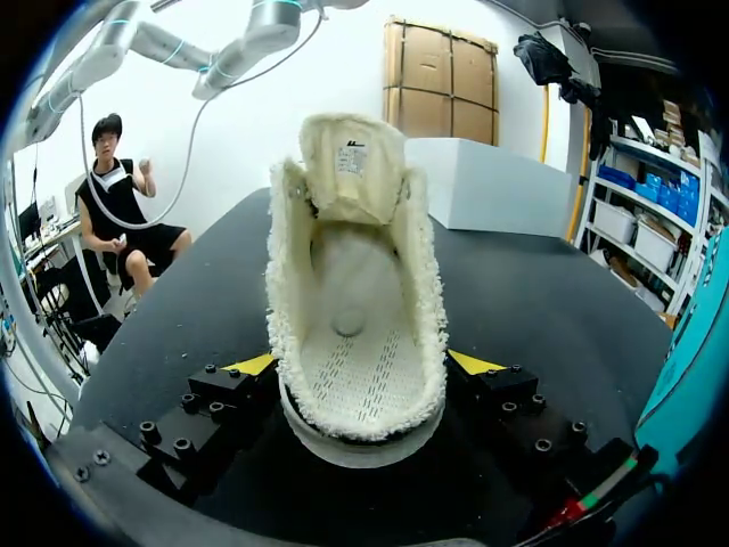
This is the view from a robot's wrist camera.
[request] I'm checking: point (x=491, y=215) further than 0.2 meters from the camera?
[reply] yes
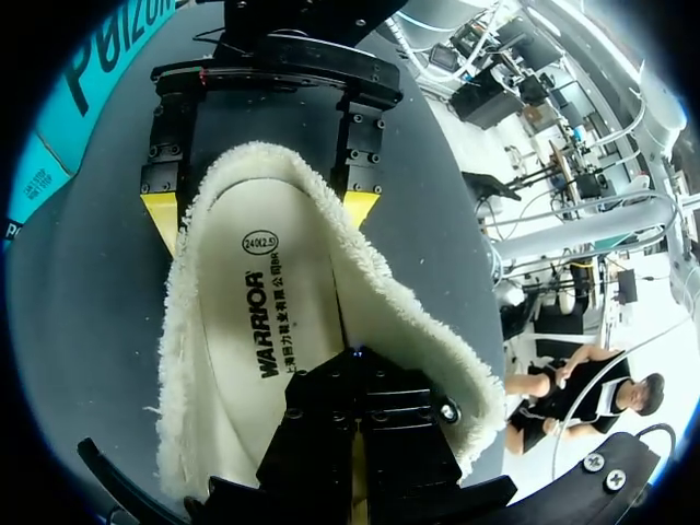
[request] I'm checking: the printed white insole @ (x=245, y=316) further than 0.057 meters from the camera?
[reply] yes
